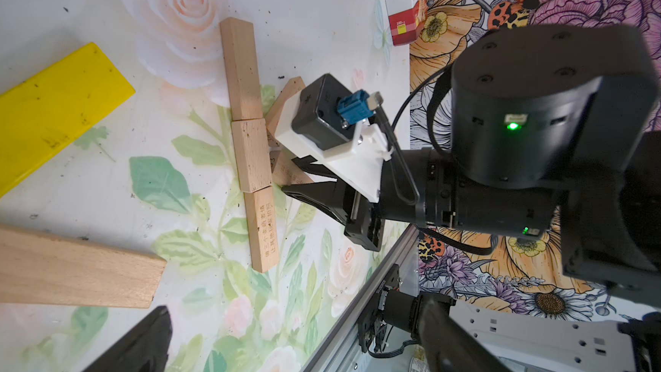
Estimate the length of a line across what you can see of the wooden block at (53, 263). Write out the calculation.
True span ~ 3.2 cm
Edges: (52, 303), (55, 236)
Apparent span = sqrt((55 - 52)**2 + (303 - 236)**2) = 67 px
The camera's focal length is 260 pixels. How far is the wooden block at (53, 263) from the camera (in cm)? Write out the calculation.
Distance from the camera = focal length * true span / apparent span = 260 * 3.2 / 67 = 12.4 cm
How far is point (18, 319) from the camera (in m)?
0.129
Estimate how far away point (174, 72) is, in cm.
18.3
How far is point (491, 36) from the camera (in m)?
0.140
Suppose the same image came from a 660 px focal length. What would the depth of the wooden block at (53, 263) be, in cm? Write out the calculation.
Distance from the camera = focal length * true span / apparent span = 660 * 3.2 / 67 = 31.5 cm
